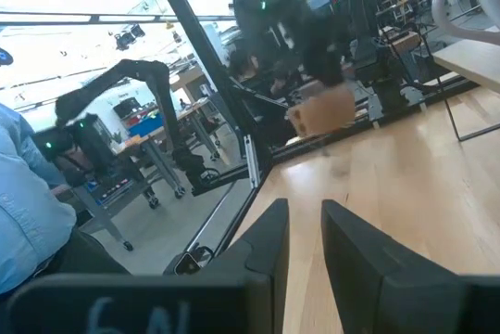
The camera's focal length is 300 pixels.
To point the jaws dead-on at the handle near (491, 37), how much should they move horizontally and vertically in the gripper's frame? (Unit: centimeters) You'd go 16.5 cm right and 7.0 cm up.
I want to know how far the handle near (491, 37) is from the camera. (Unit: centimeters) Looks like 24.8 cm.
